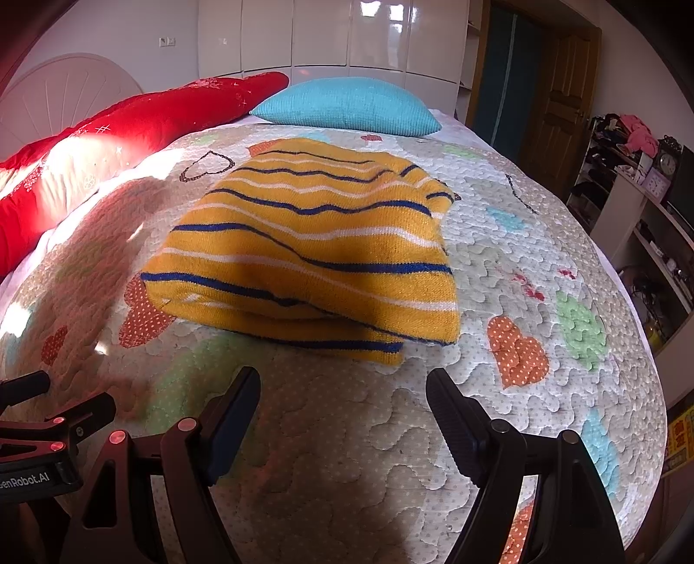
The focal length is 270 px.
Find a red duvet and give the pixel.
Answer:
(143, 116)

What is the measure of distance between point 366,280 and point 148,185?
1.450ft

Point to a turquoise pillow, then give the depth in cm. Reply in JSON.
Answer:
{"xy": [347, 103], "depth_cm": 46.9}

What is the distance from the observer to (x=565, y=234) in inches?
11.09

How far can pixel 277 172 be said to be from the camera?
0.660 ft

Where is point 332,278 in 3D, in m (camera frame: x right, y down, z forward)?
(-0.005, -0.010, 0.136)

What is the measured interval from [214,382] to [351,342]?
3.32 inches

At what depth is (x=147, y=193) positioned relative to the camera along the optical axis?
319mm

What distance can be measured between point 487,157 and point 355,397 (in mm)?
572

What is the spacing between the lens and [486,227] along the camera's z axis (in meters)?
0.269

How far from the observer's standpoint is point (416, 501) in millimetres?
101

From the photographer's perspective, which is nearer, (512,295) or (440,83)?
(512,295)

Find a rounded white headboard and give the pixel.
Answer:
(65, 90)

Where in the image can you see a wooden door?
(559,108)

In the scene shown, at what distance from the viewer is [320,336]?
0.148 meters

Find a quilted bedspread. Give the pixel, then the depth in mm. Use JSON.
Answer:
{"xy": [498, 242], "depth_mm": 249}

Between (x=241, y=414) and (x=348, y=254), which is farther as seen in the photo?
(x=348, y=254)

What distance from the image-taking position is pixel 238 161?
1.300 feet

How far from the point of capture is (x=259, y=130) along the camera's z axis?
484 millimetres

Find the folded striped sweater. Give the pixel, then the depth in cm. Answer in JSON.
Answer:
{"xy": [303, 260], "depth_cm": 14.5}

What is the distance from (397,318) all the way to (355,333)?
2.6cm

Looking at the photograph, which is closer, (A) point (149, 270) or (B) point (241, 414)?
(B) point (241, 414)

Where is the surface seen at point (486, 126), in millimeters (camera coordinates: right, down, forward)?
(1624, -1942, 2219)
